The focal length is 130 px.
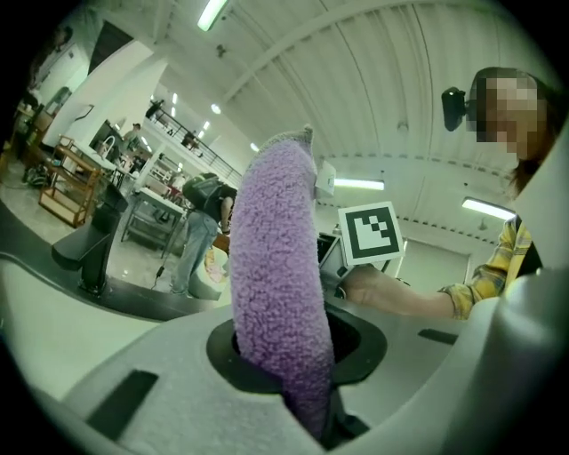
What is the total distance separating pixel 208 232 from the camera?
4.129 ft

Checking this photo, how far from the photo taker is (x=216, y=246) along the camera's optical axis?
7.328 ft

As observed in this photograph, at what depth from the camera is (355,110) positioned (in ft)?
4.556

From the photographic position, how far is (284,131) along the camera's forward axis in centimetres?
236.6

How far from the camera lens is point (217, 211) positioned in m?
1.348

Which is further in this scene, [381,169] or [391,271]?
[391,271]

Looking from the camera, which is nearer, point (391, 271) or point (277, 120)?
point (277, 120)

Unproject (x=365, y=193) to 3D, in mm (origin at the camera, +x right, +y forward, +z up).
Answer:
(1888, 3009, 850)

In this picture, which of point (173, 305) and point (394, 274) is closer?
point (173, 305)

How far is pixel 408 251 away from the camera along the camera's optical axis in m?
2.974

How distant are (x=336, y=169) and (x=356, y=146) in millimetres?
822

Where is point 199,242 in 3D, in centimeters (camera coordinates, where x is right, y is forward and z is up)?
(-92.4, 123.7, -15.0)

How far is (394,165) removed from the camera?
1856 mm

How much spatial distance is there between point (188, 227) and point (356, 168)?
2940 mm

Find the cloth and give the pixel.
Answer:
[278, 292]

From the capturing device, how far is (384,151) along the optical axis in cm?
173.0

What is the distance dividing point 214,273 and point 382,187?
117.26 inches

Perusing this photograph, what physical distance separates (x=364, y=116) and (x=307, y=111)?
0.887 m
